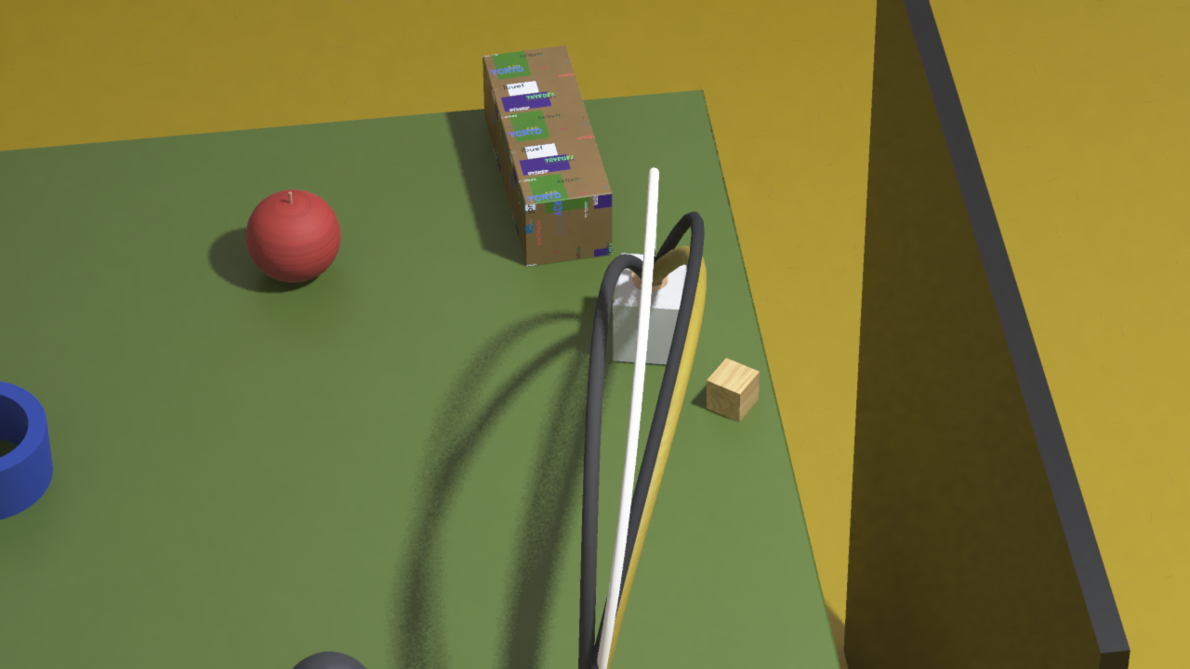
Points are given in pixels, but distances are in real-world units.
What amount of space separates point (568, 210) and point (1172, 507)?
3.454 ft

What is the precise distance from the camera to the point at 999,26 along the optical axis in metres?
4.588

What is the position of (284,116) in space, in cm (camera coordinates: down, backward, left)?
(-23.8, -447.8, 34.0)

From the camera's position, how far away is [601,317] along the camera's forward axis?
111.89 inches

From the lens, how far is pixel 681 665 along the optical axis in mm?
2908

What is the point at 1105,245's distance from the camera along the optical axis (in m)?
4.312

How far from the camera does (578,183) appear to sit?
10.492 feet

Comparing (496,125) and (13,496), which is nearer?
(13,496)

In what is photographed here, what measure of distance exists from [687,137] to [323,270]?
341 millimetres

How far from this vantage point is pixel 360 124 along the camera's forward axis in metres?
3.354

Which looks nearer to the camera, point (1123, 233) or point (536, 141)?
point (536, 141)

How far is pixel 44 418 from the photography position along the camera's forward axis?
3.030 meters

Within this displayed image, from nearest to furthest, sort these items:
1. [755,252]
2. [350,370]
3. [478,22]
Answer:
[350,370]
[755,252]
[478,22]

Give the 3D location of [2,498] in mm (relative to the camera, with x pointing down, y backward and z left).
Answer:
(120, -3007, 435)

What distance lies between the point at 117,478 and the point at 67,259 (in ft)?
0.831

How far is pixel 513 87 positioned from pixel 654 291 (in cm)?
26.5

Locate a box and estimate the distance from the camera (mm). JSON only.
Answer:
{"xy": [548, 155], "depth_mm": 3223}

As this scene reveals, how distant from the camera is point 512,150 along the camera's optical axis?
127.11 inches
